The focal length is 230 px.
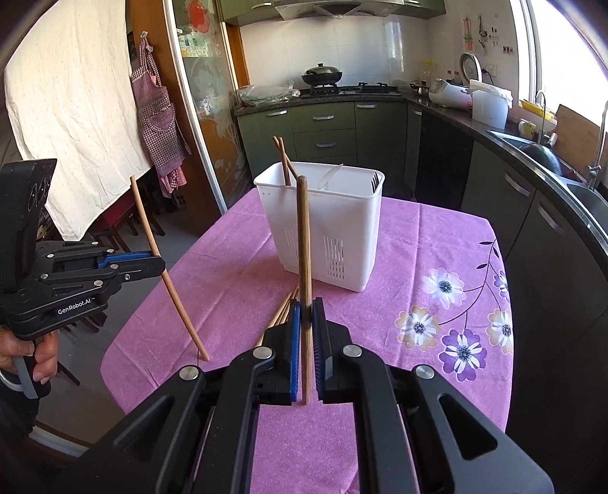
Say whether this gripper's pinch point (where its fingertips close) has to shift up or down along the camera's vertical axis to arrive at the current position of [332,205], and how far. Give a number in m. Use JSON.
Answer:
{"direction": "up", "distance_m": 0.082}

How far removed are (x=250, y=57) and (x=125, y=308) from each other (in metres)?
2.30

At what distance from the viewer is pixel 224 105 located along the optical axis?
1.37 meters

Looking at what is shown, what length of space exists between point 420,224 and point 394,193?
4.829ft

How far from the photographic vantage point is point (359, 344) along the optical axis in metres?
0.26

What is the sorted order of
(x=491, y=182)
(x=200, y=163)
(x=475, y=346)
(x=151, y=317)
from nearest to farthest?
1. (x=475, y=346)
2. (x=151, y=317)
3. (x=491, y=182)
4. (x=200, y=163)

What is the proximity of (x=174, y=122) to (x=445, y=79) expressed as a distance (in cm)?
195.5

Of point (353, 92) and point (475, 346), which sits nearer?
point (475, 346)

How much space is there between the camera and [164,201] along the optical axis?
83.22 inches

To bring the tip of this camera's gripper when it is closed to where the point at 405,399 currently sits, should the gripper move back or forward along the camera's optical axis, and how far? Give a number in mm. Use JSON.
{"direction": "back", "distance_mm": 66}

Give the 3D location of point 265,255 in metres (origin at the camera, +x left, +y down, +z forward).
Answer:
(0.062, 0.009, 0.399)

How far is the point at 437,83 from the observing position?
0.95 m

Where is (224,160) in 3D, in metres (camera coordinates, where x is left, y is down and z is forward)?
(0.521, -0.603, 1.427)

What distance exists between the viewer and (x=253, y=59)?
1558 mm

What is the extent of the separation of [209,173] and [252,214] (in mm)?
931

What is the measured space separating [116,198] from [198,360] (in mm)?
1010

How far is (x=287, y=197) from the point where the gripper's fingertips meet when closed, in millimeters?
155

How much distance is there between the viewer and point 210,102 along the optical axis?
1.18m

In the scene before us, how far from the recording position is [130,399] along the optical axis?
21.8cm

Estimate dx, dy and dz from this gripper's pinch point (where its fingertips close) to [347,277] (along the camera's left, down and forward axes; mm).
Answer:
(-58, -2, 172)

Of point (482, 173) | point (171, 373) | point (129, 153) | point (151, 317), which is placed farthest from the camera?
point (129, 153)

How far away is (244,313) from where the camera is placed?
31.9 centimetres

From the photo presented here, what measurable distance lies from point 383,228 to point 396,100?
1.47 metres

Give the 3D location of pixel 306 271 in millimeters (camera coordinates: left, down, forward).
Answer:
(-2, 10, 117)

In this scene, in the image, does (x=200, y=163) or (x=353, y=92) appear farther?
(x=353, y=92)

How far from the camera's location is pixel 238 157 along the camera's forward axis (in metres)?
1.64
